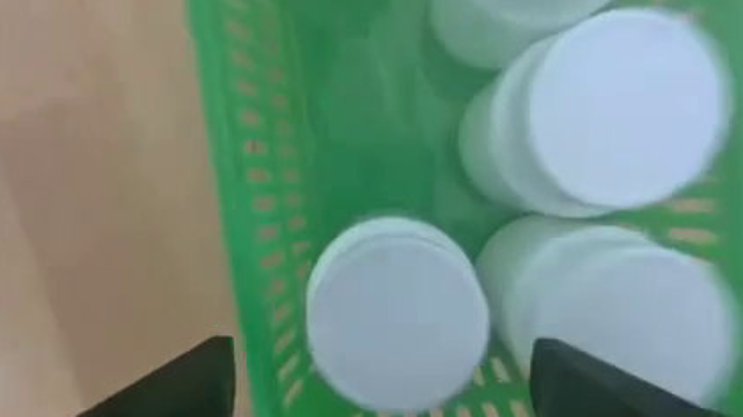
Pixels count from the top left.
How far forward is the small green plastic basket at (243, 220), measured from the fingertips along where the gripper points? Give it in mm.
The small green plastic basket at (243, 220) is 25 millimetres ahead.
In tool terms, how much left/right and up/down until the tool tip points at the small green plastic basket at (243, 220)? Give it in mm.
Move 30 millimetres left and 22 millimetres up to align with the small green plastic basket at (243, 220).
